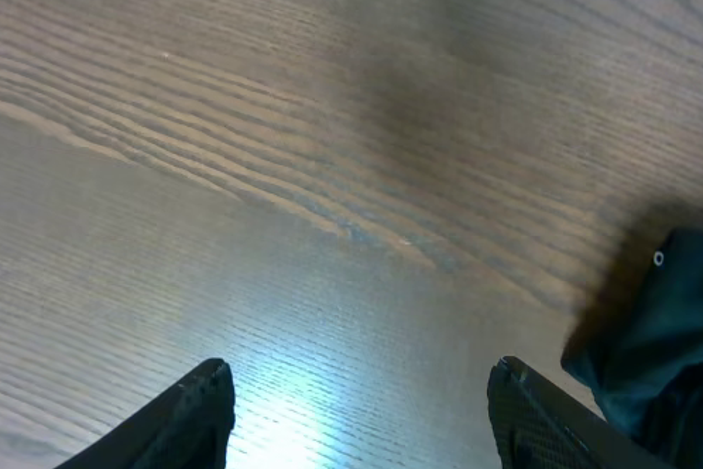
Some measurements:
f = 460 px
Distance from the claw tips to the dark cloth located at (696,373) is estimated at 11 in.
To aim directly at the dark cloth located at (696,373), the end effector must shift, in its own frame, down.
